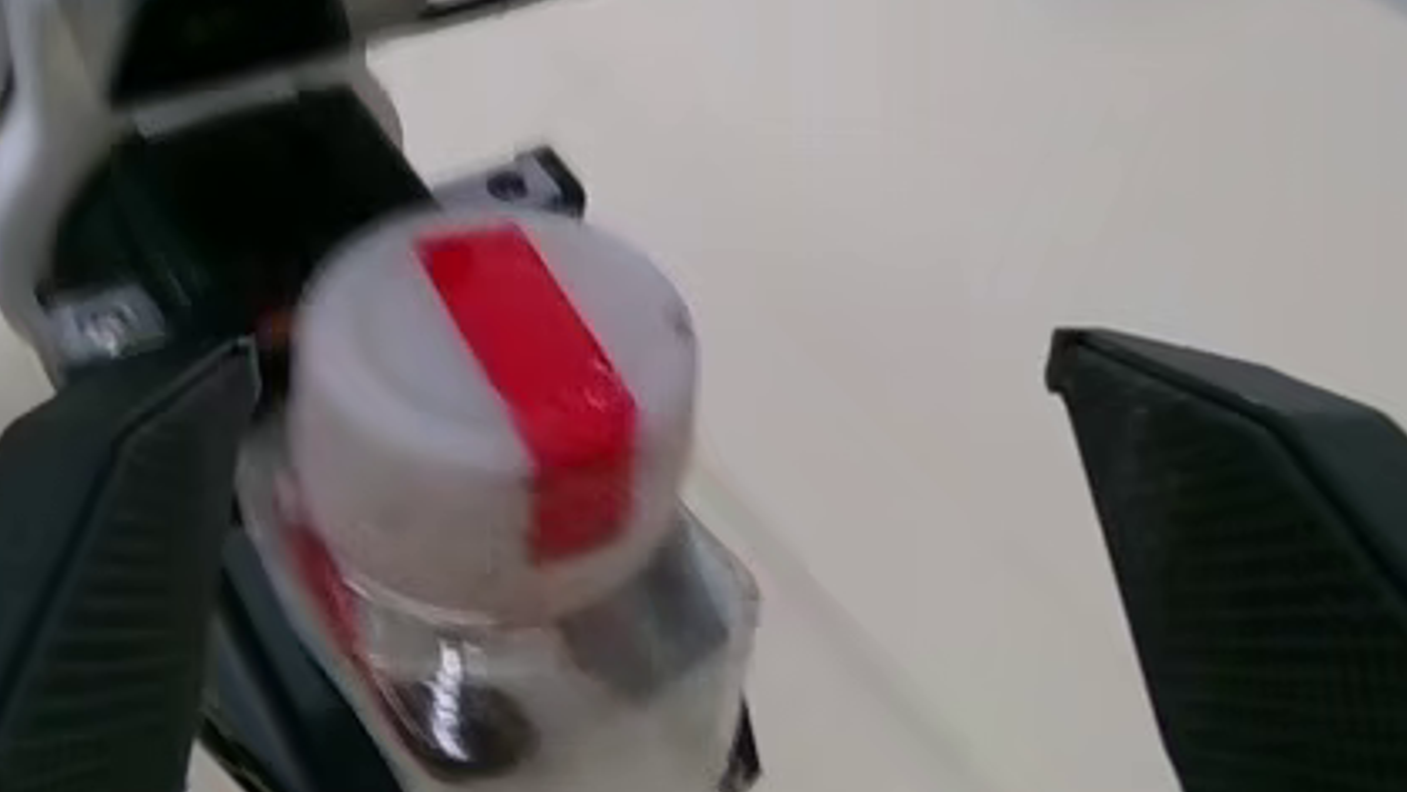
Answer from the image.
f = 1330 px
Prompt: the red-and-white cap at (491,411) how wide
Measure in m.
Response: 0.037 metres

